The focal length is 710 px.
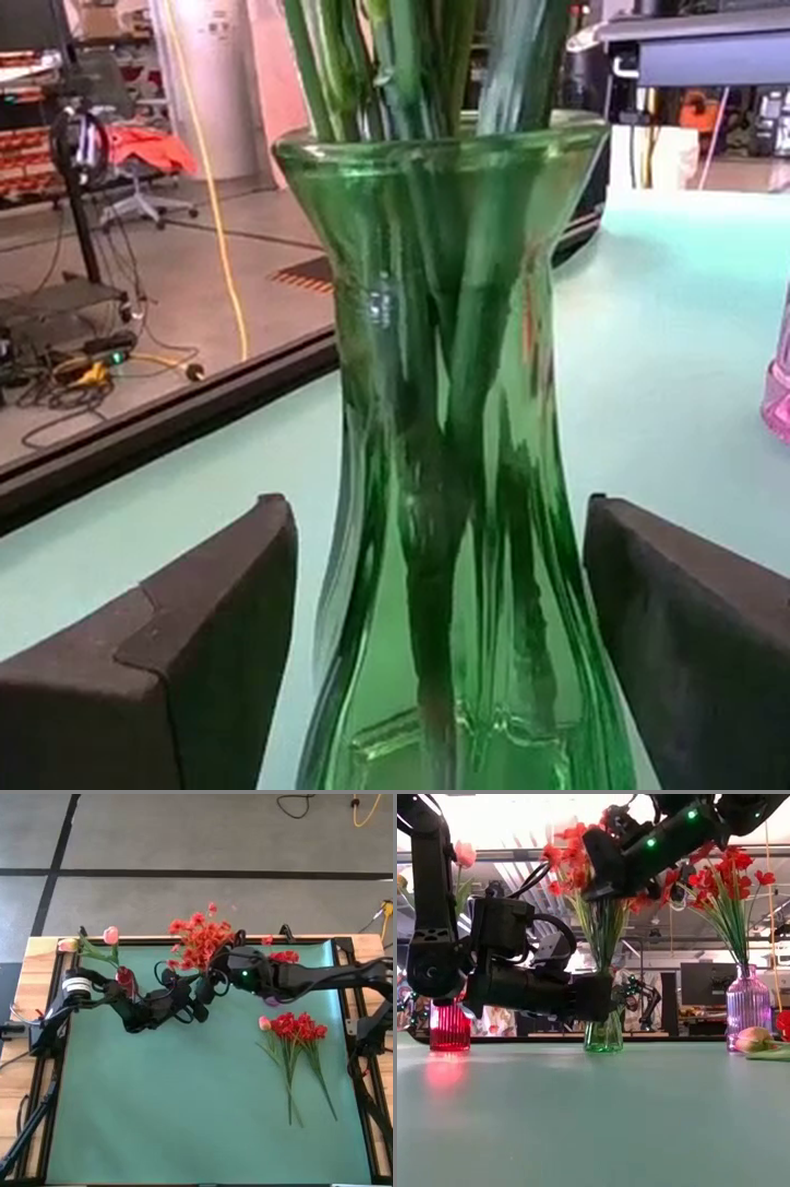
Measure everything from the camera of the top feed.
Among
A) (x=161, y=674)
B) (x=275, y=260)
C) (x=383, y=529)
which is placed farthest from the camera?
(x=275, y=260)

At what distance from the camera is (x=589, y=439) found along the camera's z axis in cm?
26.1

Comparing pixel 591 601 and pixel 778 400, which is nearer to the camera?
pixel 591 601

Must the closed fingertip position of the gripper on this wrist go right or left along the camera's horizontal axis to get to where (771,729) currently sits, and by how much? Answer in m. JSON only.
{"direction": "right", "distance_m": 0.026}

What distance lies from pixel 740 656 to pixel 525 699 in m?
0.030

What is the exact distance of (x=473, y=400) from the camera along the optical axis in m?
0.078

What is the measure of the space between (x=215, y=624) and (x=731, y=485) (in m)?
0.205

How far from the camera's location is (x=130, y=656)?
0.194ft

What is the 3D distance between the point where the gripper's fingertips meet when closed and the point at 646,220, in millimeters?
484

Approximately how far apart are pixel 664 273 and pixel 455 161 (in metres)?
0.397

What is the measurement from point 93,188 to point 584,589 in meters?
3.500

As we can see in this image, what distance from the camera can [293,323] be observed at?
2.845 meters

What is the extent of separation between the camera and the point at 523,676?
0.089 meters

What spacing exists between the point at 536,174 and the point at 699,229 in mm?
485

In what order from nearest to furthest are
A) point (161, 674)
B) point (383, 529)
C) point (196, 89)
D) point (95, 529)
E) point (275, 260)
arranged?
point (161, 674) → point (383, 529) → point (95, 529) → point (275, 260) → point (196, 89)

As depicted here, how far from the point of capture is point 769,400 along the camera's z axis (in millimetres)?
263

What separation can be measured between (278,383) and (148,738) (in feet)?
0.854

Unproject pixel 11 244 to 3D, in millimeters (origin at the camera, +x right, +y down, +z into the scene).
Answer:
(-2094, -821, 3823)

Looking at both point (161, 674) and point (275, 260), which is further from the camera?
point (275, 260)

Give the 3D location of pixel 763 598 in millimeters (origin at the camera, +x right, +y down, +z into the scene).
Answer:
(37, 21, 72)

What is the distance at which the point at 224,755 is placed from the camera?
2.86 inches

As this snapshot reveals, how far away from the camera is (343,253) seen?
2.91 inches

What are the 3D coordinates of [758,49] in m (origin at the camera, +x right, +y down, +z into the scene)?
(0.356, -0.339, 0.702)

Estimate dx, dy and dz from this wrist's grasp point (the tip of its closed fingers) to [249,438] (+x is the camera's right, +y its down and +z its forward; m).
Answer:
(-0.064, -0.003, 0.165)

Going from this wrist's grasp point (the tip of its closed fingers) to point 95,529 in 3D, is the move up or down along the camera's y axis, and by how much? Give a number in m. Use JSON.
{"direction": "down", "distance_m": 0.023}

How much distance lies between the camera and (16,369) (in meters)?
2.530

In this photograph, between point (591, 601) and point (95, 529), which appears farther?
point (95, 529)
